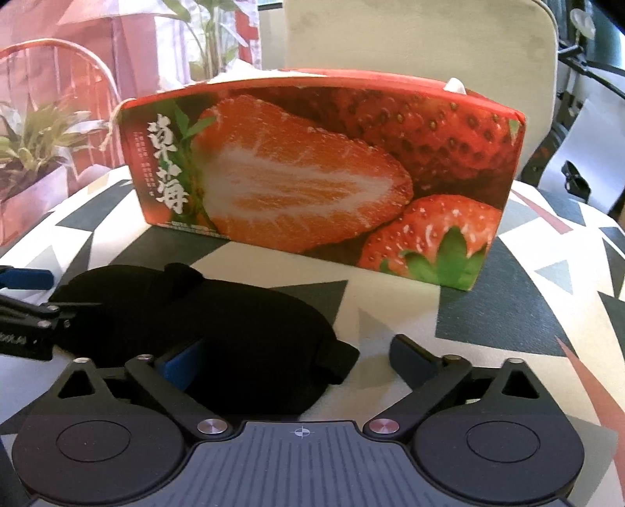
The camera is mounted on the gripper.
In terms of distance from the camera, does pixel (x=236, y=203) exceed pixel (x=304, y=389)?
Yes
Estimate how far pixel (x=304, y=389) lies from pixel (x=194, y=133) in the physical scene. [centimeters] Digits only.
18.0
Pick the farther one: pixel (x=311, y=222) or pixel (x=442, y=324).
pixel (x=311, y=222)
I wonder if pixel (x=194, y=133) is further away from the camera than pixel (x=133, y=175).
No
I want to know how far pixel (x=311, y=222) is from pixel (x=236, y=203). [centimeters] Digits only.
6.0
